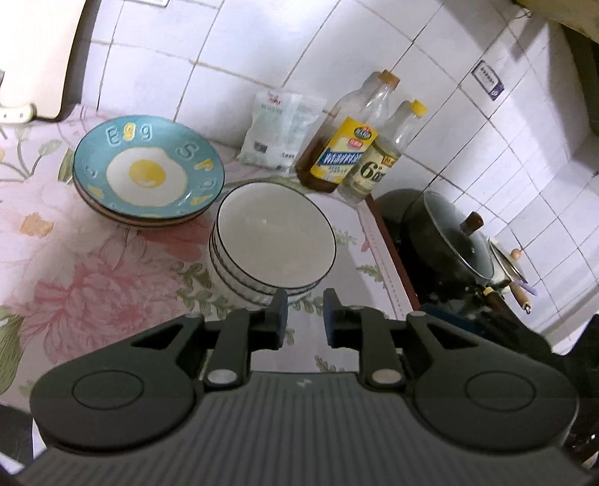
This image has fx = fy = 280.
Does the photo show a white bag? Answer yes or no.
=> Yes.
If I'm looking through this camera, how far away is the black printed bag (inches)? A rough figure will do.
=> Not in this picture.
For this image, determine the depth of pixel (327, 33). Use inches. A rough figure will do.
=> 14
